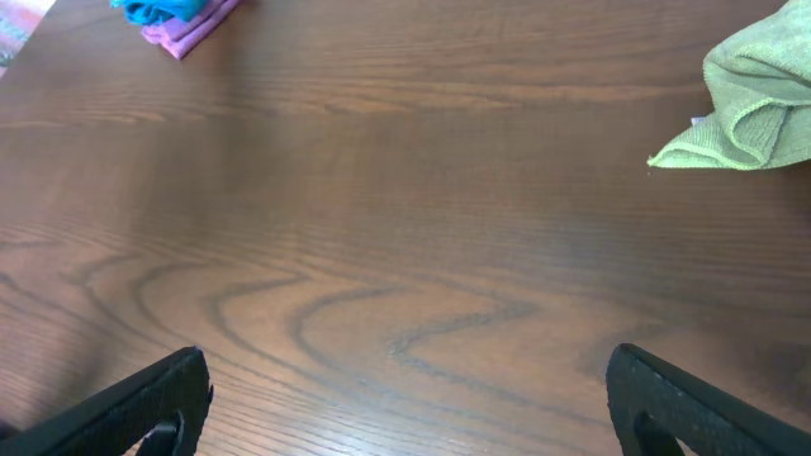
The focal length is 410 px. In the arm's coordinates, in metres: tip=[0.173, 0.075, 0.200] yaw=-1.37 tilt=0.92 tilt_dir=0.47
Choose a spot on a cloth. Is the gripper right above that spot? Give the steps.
Cloth: pixel (753, 134)
Going straight down, the gripper lands at: (507, 406)
Error right in the picture ≈ 0.180 m
Error up in the picture ≈ 0.163 m
Picture right, in the arm's axes = (cos(yaw), sin(yaw)) = (cos(-1.37), sin(-1.37)) = (0.199, -0.980)
Picture up, in the arm's axes = (-sin(yaw), cos(yaw)) = (0.980, 0.199)
Move = error right · picture right + error up · picture up = 0.180 · (0.199, -0.980) + 0.163 · (0.980, 0.199) = (0.196, -0.144) m
Target = tip + move = (0.173, 0.075) + (0.196, -0.144) = (0.369, -0.069) m
Distance to move = √(0.196² + (-0.144)²) = 0.243 m
Lined up (within 0.02 m)? 0.243 ≥ 0.02, so no
